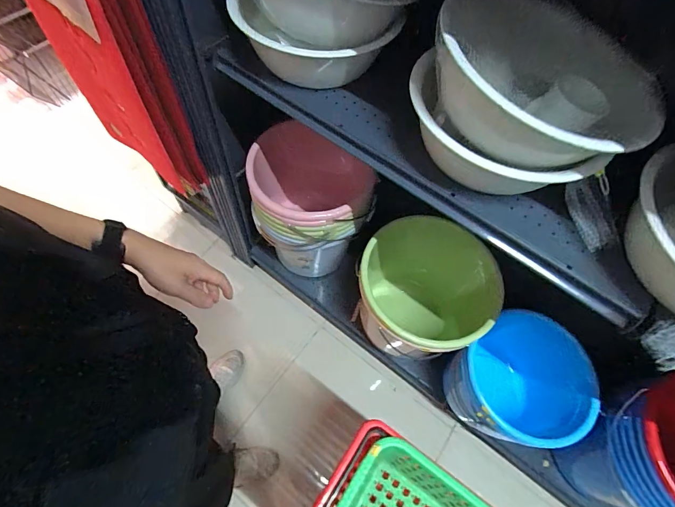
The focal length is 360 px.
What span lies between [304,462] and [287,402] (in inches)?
7.56

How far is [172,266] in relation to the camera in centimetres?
48.9

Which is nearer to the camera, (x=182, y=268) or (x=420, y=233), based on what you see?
(x=182, y=268)

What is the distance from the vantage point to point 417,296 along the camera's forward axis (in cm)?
122.3

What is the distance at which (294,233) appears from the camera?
951 millimetres

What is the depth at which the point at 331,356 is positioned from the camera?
141.0 centimetres

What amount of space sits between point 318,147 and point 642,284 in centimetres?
77.3

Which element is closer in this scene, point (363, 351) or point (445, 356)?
point (445, 356)

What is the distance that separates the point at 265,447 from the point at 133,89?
109.5 cm

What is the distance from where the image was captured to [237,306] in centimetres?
138.3

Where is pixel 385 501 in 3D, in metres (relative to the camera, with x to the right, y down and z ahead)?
(0.089, 0.460, 0.685)

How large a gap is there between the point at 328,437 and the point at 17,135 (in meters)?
2.01

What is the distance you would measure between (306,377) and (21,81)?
190.2 cm

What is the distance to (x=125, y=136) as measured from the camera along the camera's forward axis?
987 millimetres

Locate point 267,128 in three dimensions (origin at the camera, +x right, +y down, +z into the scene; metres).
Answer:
(-0.201, -0.358, 1.009)

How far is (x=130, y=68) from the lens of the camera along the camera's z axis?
71.3 cm

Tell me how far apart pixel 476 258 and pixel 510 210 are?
1.573 ft

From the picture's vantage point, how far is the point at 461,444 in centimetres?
134.3

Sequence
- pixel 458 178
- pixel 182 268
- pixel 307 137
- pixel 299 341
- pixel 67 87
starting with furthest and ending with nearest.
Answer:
1. pixel 67 87
2. pixel 299 341
3. pixel 307 137
4. pixel 458 178
5. pixel 182 268

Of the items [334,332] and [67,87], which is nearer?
[334,332]

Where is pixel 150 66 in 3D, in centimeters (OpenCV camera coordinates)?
(-38.0, -38.1, 71.2)

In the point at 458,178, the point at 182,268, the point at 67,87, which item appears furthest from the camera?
the point at 67,87

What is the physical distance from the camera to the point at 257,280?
1404 millimetres
